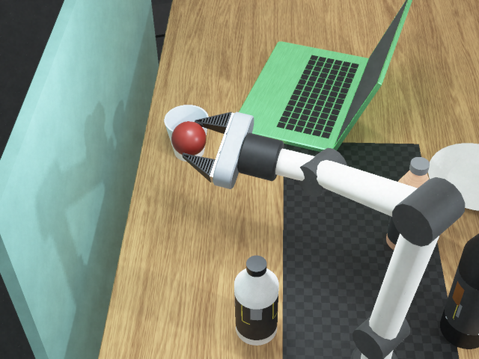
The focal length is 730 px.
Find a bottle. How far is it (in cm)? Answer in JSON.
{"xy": [256, 302], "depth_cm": 106.5}
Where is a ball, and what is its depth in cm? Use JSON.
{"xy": [188, 138], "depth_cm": 114.6}
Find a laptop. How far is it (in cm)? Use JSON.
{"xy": [318, 90], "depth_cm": 157.3}
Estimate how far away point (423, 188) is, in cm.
81.3
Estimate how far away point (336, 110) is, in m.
1.527
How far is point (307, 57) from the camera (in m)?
1.659
